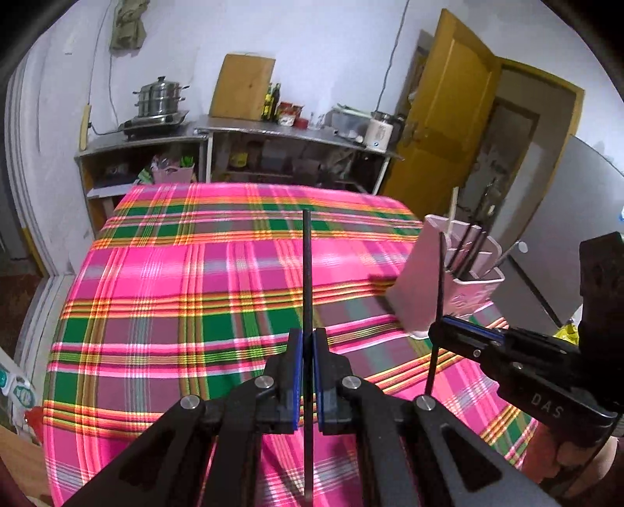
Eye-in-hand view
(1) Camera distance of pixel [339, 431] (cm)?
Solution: 6.6 centimeters.
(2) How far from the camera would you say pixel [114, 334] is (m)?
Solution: 0.200 meters.
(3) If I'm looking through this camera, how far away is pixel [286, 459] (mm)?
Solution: 167 millimeters.
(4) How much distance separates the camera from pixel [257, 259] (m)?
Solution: 0.344 meters.
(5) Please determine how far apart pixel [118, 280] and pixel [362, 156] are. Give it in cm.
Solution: 171.9 centimeters.
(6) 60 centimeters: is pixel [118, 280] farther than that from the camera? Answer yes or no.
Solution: No.
